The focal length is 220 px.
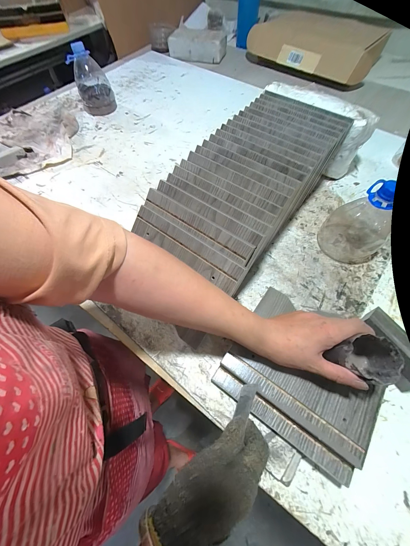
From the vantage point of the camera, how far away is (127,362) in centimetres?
54.2

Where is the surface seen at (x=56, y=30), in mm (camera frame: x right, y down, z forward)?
(-814, -1337, 1205)

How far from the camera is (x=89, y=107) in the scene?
0.689 m

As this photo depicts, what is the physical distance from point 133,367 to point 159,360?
0.295 meters

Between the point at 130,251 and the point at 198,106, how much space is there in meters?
0.722

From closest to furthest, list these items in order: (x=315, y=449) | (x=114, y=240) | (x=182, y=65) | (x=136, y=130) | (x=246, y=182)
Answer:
(x=114, y=240)
(x=315, y=449)
(x=246, y=182)
(x=136, y=130)
(x=182, y=65)

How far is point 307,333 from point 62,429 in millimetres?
254

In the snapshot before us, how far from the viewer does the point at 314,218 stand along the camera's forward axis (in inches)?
18.31

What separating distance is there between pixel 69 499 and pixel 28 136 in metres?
0.845

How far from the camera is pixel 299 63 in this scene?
28.56 inches

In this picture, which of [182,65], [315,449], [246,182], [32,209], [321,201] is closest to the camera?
[32,209]

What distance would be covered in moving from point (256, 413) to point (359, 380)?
0.129 m

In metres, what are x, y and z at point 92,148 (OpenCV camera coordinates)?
(-0.314, -0.346, 0.610)

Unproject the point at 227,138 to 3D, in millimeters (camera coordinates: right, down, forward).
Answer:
(40, -244, 397)

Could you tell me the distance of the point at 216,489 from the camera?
0.207 meters

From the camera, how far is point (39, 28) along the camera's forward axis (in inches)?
48.36

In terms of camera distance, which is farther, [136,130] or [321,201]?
[136,130]

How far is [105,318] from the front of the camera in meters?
0.368

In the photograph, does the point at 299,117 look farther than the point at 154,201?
Yes

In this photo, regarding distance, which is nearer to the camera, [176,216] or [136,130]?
[176,216]

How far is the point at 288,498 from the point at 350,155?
1.969 feet

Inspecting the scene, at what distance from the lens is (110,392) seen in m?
0.355

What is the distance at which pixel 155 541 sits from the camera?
0.191 metres
